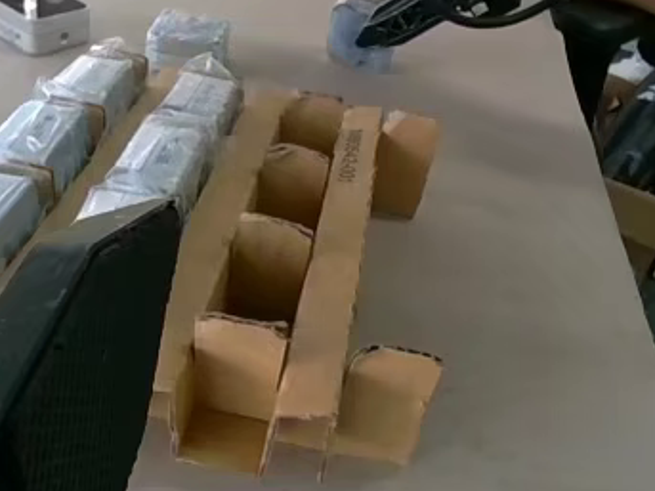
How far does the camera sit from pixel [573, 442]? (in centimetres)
26.0 centimetres
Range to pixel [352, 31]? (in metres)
0.456 metres
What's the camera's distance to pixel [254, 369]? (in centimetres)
22.6 centimetres
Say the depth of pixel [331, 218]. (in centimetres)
27.6 centimetres
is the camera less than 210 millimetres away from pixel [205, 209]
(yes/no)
no
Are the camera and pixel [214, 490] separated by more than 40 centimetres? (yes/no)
no
